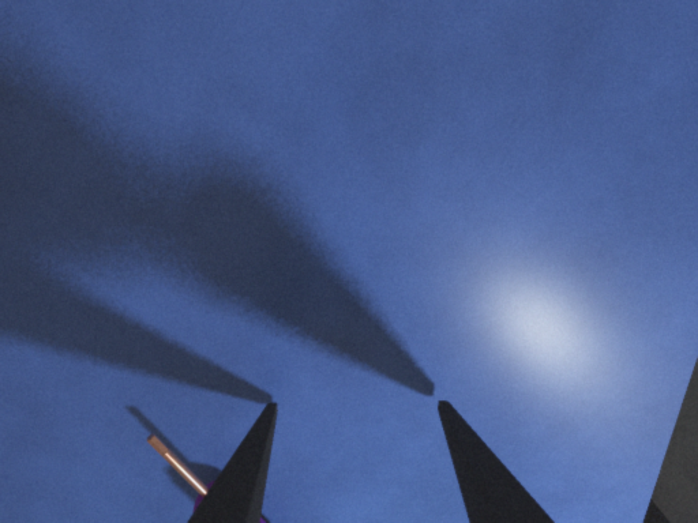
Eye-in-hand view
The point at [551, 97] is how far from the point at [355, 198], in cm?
7.0 centimeters.
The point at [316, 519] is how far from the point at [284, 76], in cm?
21.8 centimeters.
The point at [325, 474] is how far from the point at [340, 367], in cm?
7.0 centimeters.
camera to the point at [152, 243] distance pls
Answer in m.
0.127 meters.
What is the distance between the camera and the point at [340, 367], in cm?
15.5 centimeters.
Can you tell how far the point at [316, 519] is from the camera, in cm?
19.8 centimeters.
